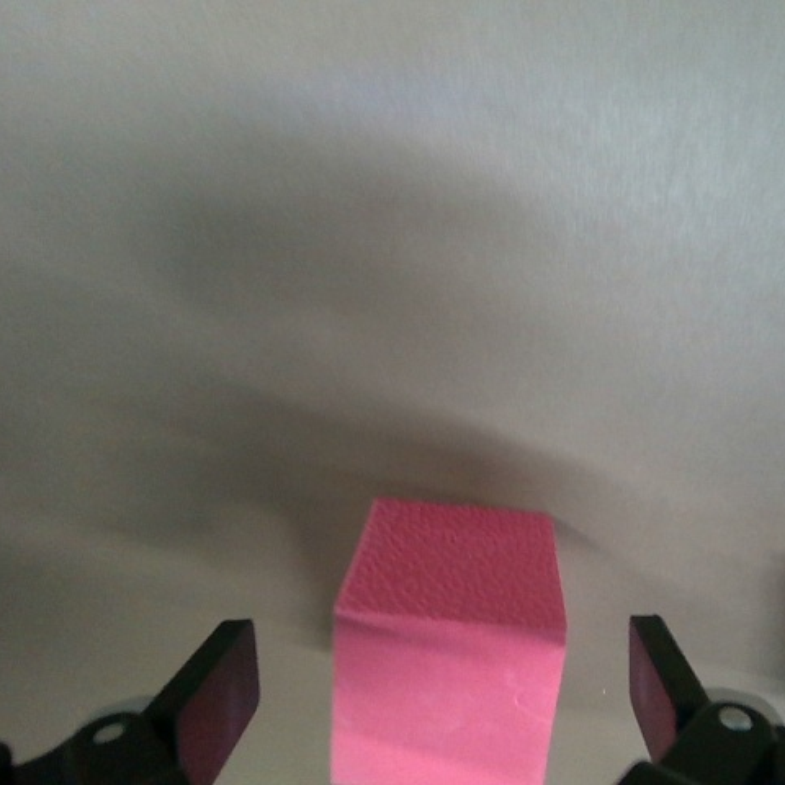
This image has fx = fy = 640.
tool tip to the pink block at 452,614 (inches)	0.4
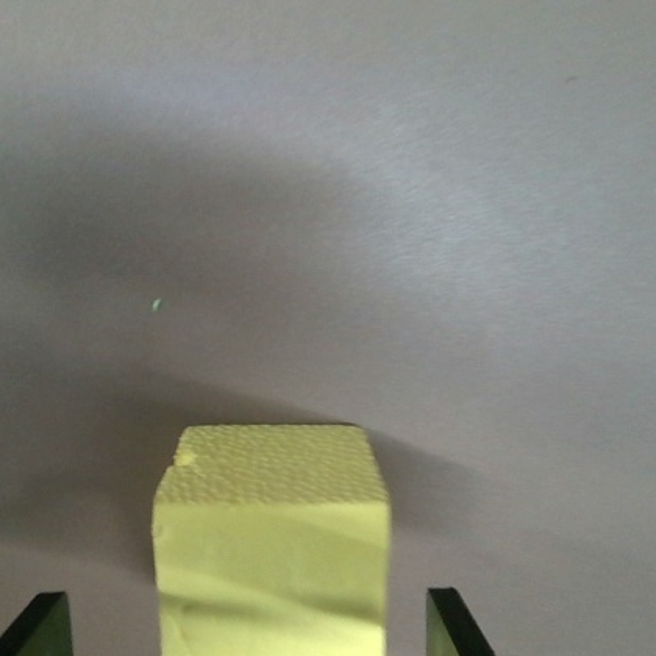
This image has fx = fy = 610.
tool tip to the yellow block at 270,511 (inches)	1.3
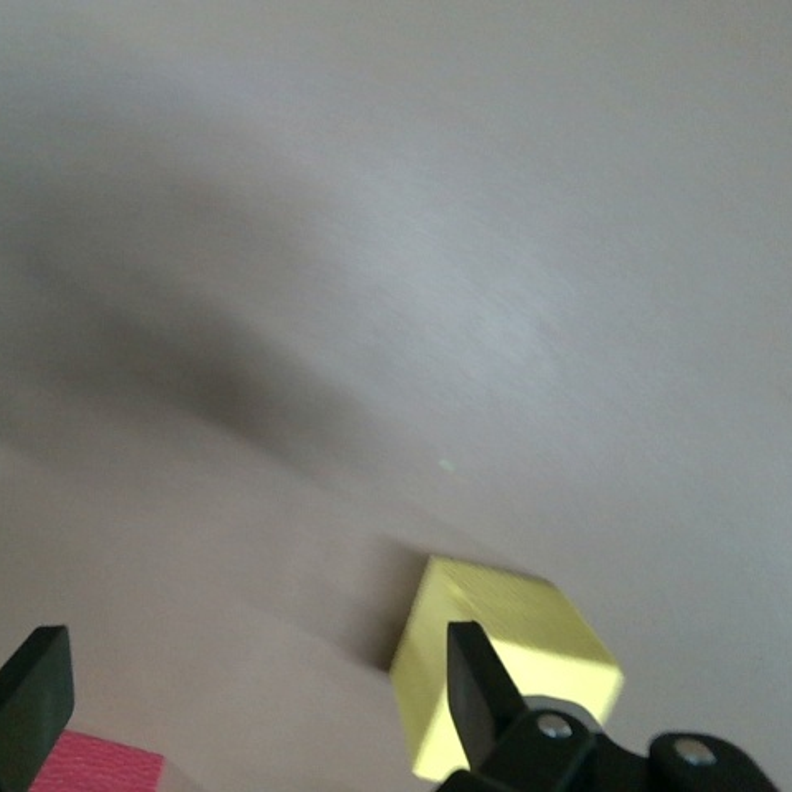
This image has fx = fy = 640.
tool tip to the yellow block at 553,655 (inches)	4.7
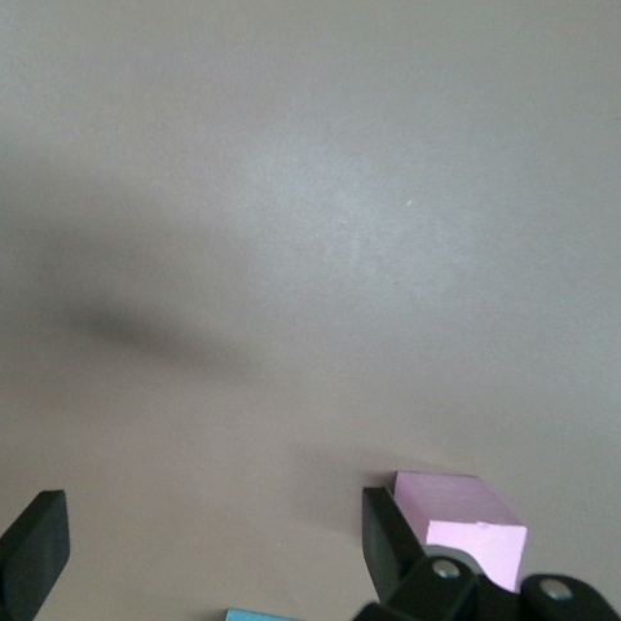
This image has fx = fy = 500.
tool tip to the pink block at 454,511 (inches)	8.3
